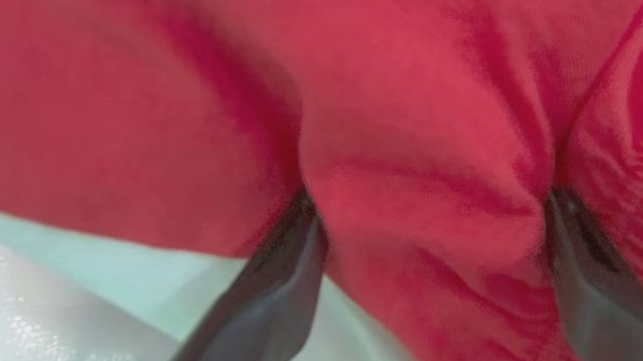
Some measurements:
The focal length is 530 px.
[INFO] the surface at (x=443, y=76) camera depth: 0.08 m
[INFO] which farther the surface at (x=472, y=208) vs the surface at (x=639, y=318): the surface at (x=472, y=208)
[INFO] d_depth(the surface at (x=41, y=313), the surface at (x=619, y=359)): 0.07 m
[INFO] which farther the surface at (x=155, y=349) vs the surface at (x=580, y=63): the surface at (x=155, y=349)
